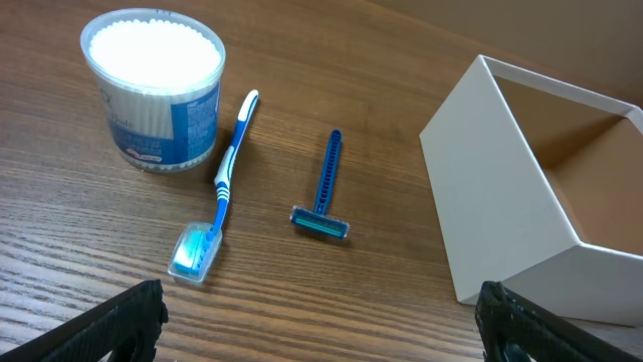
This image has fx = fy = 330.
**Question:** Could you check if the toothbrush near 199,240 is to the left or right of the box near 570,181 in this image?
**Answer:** left

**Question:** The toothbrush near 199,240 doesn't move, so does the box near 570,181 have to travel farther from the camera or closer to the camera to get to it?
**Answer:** closer

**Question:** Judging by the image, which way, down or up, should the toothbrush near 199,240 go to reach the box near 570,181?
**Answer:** up

